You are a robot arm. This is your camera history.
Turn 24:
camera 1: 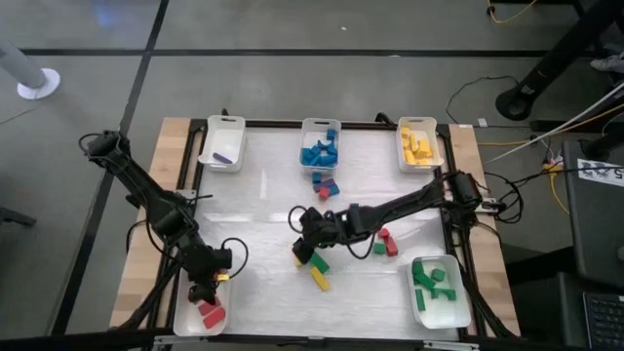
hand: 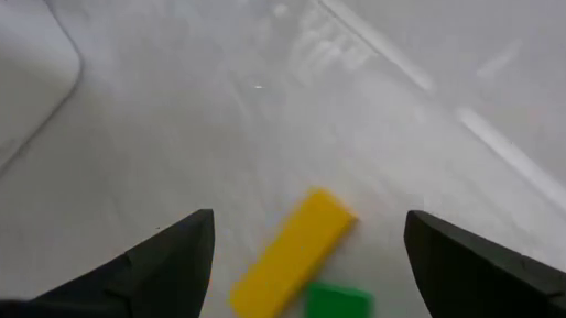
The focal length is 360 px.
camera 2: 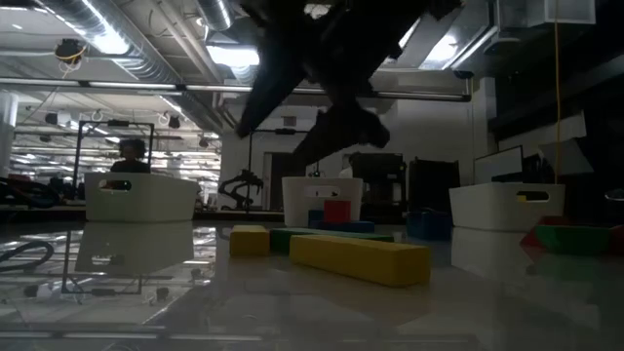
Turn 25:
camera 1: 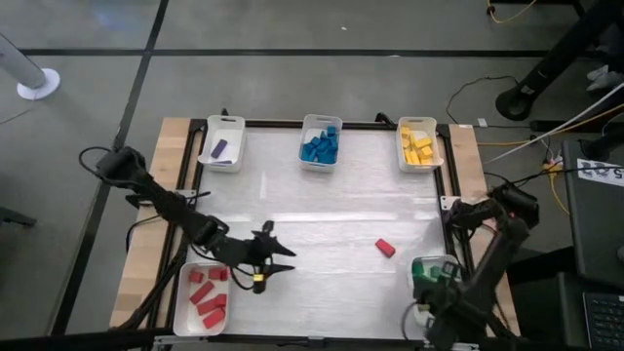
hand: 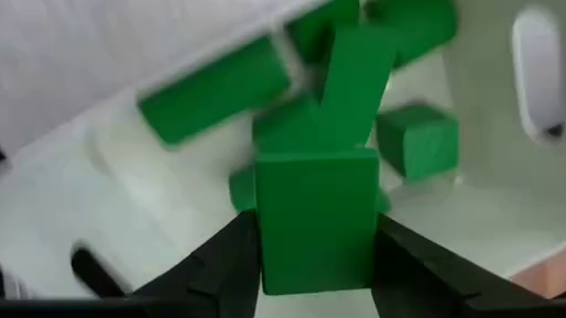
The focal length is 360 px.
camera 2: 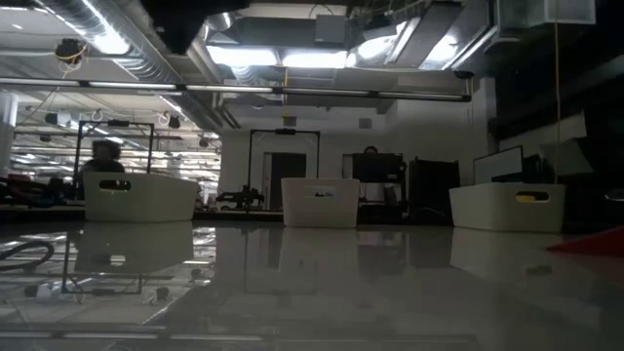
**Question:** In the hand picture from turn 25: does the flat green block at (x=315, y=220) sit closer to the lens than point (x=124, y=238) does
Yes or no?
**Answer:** yes

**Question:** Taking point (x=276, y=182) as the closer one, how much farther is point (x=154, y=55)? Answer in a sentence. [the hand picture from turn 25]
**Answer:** Along the optical axis, point (x=154, y=55) is offset behind point (x=276, y=182) by 3.0 inches.

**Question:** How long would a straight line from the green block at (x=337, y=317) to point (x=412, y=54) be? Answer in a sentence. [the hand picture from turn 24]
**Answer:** The vector from the green block at (x=337, y=317) to point (x=412, y=54) has a length of 5.5 inches.

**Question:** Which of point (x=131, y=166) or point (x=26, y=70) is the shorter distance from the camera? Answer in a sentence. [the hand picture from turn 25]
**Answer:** Between point (x=26, y=70) and point (x=131, y=166), the nearer to the camera turns out to be point (x=26, y=70).

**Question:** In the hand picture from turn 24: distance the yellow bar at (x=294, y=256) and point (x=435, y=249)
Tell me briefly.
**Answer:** Straight-line distance, the yellow bar at (x=294, y=256) to point (x=435, y=249): 3.6 inches.

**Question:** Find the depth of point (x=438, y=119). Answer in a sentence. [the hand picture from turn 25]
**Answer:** The depth at point (x=438, y=119) is 6.8 inches.

